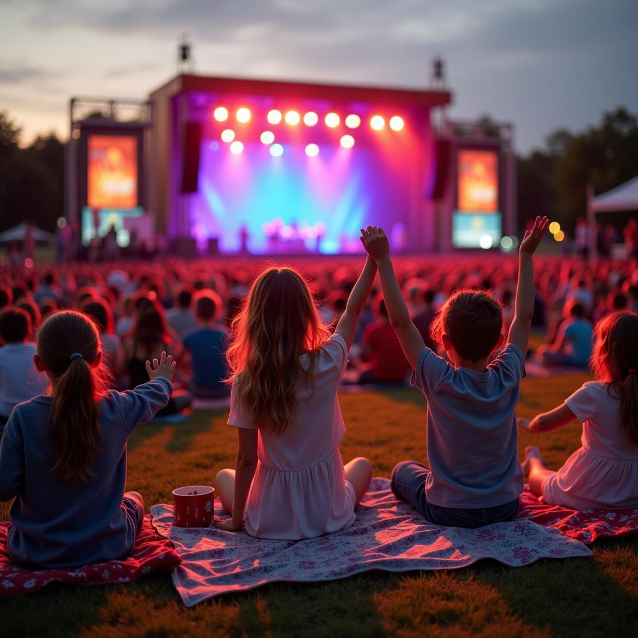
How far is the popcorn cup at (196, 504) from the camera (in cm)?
287.1
